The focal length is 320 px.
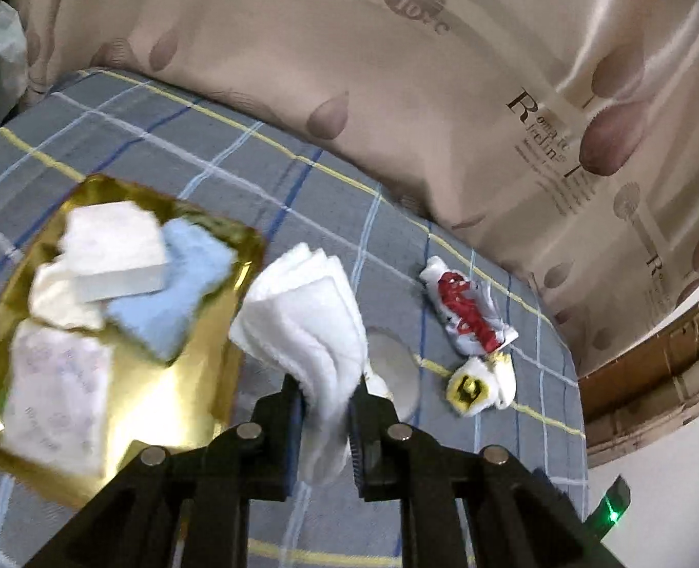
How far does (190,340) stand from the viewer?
21.5 centimetres

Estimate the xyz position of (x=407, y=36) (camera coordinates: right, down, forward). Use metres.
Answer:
(0.081, -0.309, 0.301)

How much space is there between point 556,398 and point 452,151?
47.5 cm

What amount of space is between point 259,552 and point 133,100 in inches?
20.83

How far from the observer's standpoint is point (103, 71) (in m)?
0.30

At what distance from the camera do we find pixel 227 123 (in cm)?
37.2

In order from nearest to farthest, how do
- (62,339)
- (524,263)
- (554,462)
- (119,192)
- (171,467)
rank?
(171,467)
(62,339)
(119,192)
(554,462)
(524,263)

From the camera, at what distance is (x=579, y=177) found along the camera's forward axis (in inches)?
13.44

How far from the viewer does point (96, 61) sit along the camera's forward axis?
0.982 ft

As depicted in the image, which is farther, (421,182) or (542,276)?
(542,276)

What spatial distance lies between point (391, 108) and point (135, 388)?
0.43 m

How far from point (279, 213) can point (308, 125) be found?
0.16 m

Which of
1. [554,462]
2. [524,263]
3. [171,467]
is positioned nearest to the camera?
[171,467]

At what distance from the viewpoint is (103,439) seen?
0.454ft

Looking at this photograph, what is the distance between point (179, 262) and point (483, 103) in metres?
0.41

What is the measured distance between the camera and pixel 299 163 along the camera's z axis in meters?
0.40

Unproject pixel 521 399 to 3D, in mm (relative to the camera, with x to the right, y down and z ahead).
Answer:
(271, 178, 413)

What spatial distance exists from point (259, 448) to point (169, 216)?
0.733 ft

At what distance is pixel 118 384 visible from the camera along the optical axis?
0.546 ft

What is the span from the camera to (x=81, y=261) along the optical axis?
14.0 cm

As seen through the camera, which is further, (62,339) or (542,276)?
(542,276)

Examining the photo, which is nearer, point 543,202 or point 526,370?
point 543,202

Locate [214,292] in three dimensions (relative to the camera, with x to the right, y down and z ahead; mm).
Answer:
(-110, 7, 242)
